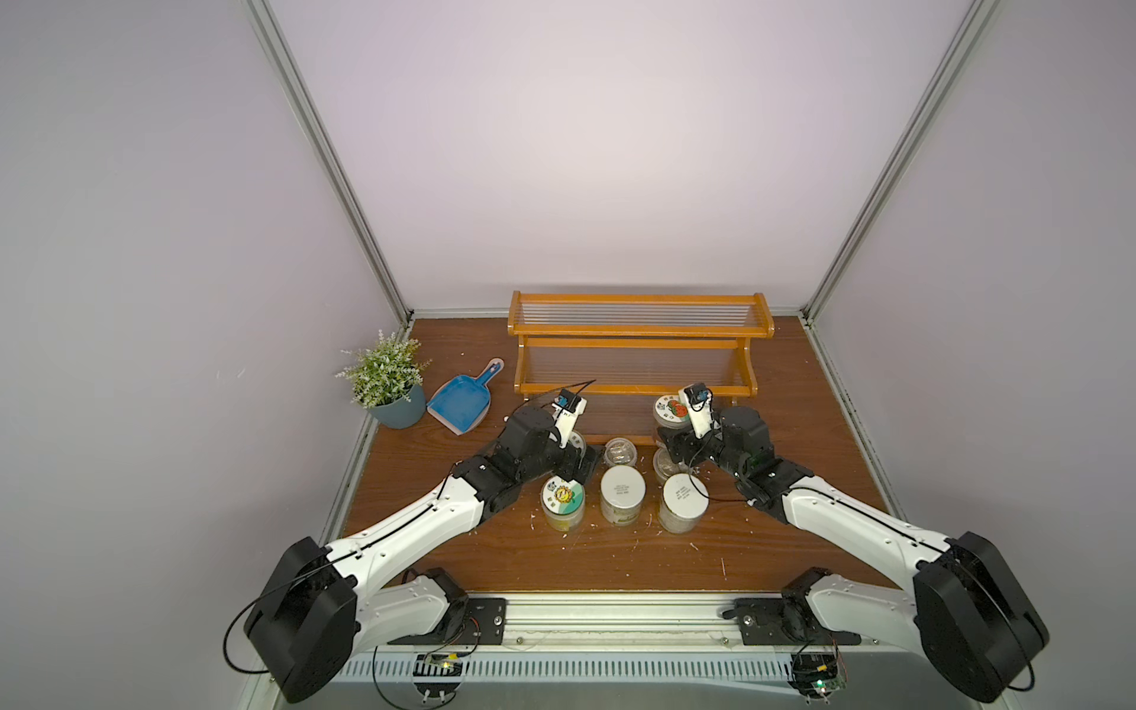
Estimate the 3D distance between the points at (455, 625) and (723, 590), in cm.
47.0
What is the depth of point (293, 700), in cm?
40.6
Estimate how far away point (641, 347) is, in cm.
96.5
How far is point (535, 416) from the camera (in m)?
0.65
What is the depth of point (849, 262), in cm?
109.3
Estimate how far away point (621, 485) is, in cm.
80.7
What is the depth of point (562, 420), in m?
0.72
